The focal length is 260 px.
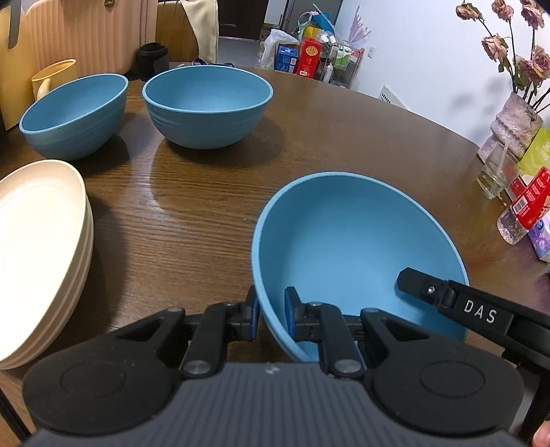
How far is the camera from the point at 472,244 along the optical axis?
0.974 ft

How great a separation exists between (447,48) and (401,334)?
1.291 meters

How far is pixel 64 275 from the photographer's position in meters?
0.115

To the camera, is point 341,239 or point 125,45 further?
point 125,45

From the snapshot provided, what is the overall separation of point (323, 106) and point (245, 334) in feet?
1.480

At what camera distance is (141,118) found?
313 mm

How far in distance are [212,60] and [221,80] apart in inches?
16.60

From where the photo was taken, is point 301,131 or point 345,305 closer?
point 345,305

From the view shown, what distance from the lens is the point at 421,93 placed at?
0.967 m

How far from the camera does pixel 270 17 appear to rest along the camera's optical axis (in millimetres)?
3358

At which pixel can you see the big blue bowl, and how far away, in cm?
(358, 248), 20.0 cm

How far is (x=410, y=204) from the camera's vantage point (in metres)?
0.178

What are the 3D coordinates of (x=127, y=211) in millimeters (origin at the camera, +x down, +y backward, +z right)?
(-17, -216, -141)

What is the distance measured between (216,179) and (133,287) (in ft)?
0.460

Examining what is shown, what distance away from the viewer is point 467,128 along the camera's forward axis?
0.707 metres

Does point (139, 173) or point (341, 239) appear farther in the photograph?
point (139, 173)

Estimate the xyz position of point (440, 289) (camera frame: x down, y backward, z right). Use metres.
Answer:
(0.038, -0.137, 0.107)

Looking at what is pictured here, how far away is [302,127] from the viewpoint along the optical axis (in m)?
0.368

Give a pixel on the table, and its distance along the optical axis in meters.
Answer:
[193,213], 0.231 meters
